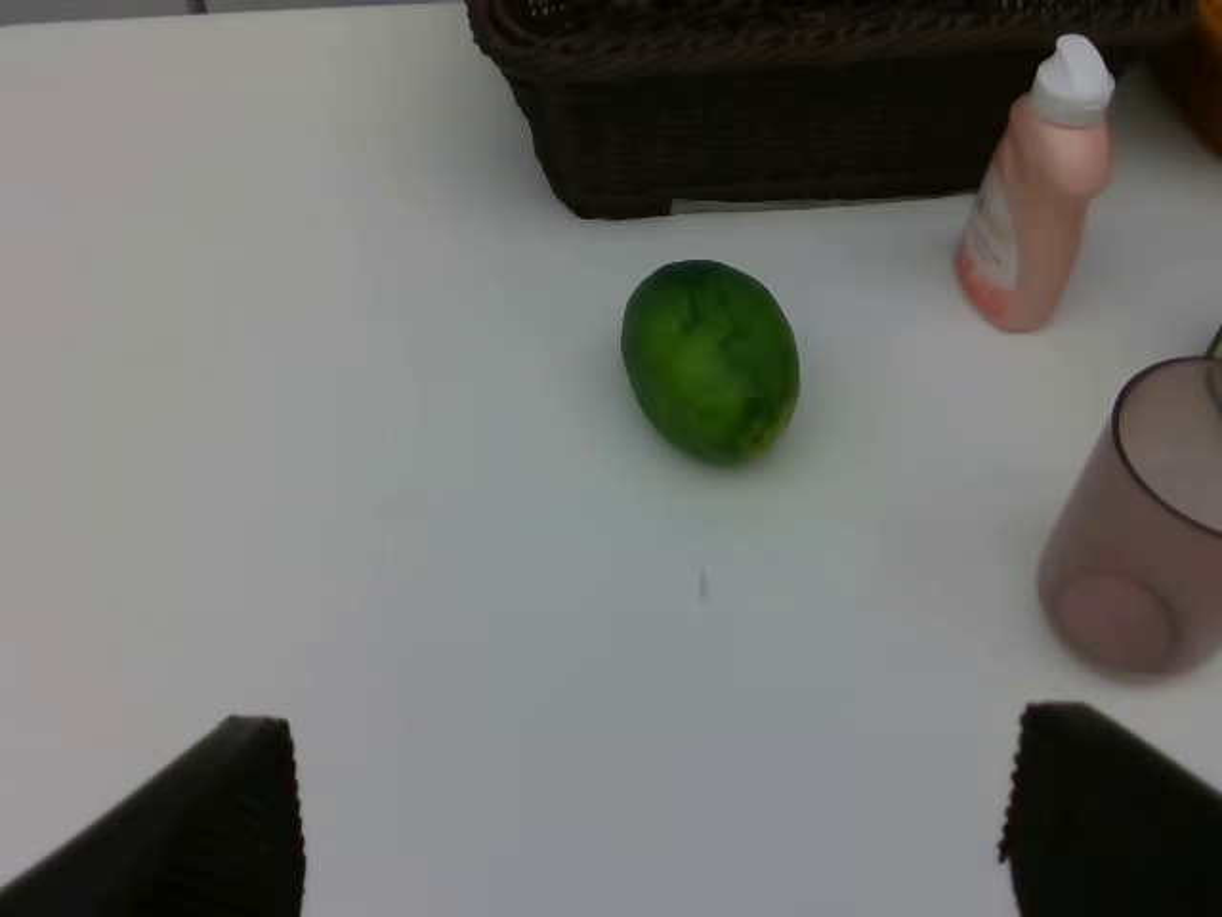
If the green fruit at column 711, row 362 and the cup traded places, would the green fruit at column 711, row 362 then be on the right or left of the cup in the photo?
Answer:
Right.
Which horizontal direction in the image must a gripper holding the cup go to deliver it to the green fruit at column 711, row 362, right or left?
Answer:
Left.
